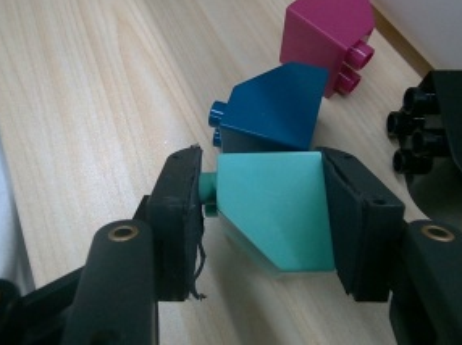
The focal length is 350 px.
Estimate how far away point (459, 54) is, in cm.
12.7
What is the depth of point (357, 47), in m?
0.125
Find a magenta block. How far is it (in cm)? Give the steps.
Pixel: (328, 16)
Edge pixels: (296, 1), (369, 58)
Span in the image = √((369 − 296)² + (58 − 1)²) = 93 px
Actual span ≈ 3.4 cm
Depth = focal length × actual span / span in the image = 350 × 3.4 / 93 = 12.8 cm
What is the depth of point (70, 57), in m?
0.165
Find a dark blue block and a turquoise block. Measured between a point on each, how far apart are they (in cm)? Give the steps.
Dark blue block: at (264, 121), depth ≈ 11.2 cm
Turquoise block: at (272, 202), depth ≈ 7.7 cm
Difference across the image ≈ 2.1 cm
Depth difference = 11.2 − 7.7 = 3.5 cm
Straight-line distance = √(difference across the image² + depth difference²) = √(2.1² + 3.5²) = 4.1 cm
